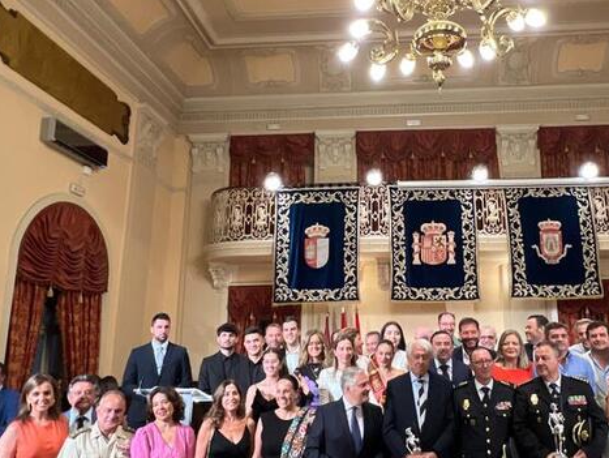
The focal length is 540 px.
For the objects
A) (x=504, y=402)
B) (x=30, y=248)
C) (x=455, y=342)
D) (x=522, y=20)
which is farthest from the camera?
(x=30, y=248)

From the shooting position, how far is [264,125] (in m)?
8.80

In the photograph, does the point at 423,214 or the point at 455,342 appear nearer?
the point at 455,342

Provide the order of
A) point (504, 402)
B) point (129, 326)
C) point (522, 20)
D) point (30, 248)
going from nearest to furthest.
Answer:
point (504, 402), point (522, 20), point (30, 248), point (129, 326)

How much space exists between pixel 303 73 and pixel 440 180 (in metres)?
2.71

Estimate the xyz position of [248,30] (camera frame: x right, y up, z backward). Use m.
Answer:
(-0.73, 2.81, -7.98)

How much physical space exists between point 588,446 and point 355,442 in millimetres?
1267

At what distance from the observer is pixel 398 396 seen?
3128 mm

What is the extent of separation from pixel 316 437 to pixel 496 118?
6522 millimetres

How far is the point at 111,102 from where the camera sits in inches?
286

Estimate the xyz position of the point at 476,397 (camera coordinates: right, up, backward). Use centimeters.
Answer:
(102, -98, -305)

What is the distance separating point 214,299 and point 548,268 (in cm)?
480

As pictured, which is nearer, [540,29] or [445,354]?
[445,354]

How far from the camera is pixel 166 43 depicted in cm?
787

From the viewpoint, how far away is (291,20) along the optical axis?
769 centimetres

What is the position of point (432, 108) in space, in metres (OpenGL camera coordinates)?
(2.03, 1.86, -8.31)

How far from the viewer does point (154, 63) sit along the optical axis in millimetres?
7896

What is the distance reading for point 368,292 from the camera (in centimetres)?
813

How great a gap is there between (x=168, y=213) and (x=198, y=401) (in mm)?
4652

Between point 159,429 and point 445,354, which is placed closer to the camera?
point 159,429

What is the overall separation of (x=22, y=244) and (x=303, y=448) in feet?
12.9

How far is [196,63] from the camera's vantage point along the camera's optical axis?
8.67m

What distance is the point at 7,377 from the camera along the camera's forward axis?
5296mm
